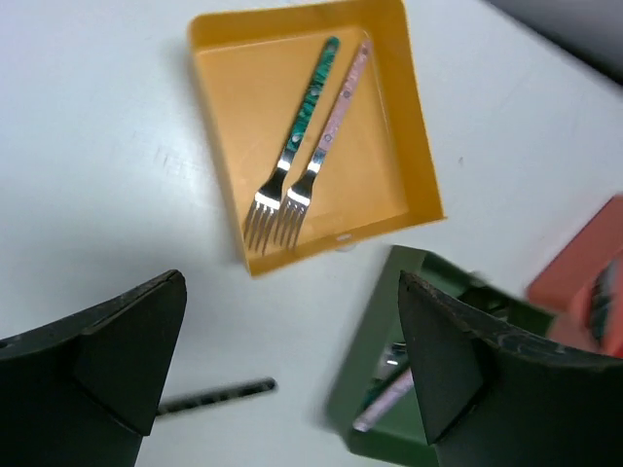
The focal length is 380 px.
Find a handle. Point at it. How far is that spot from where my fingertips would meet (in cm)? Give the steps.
Where the fingertips would meet: pixel (290, 280), depth ≈ 14.9 cm
Handle: pixel (327, 55), depth ≈ 35.3 cm
Forward = object depth − fingertip depth = 35.3 − 14.9 = 20.4 cm
Right of the fingertips ≈ 2.7 cm
Down from the fingertips ≈ -18.5 cm
Total distance = √(forward² + right² + down²) = √(20.4² + 2.7² + (-18.5)²) = 27.7 cm
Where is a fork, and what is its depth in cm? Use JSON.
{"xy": [267, 199], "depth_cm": 35.2}
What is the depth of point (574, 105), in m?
0.464
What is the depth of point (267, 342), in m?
0.372
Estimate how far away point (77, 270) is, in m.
0.315
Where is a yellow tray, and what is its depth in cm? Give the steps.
Position in the image: (256, 57)
Edges: (213, 148), (419, 109)
Size in the image = √((419 − 213)² + (148 − 109)²) = 210 px
Real size ≈ 18.8 cm
Distance = focal length × real size / size in the image = 380 × 18.8 / 210 = 34.0 cm
